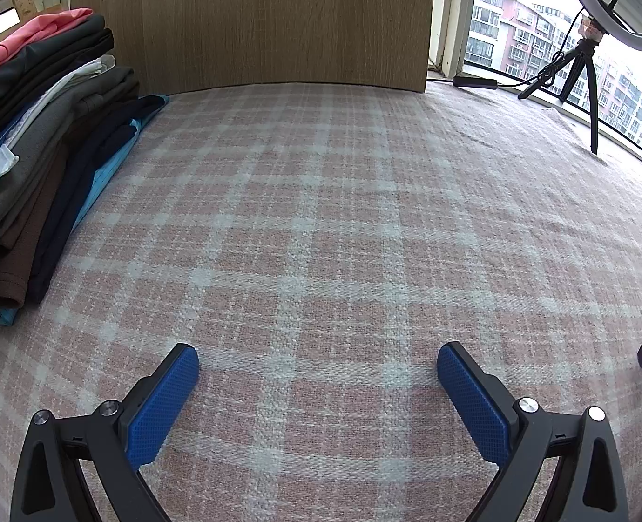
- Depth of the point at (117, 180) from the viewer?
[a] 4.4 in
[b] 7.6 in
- b
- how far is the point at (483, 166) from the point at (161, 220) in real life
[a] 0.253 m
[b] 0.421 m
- a
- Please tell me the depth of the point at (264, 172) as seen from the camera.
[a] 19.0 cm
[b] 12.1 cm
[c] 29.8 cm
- a
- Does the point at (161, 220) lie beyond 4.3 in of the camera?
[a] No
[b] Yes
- b
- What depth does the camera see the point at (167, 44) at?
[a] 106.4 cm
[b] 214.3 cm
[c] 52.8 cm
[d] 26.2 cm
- d
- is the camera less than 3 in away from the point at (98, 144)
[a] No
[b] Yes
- a
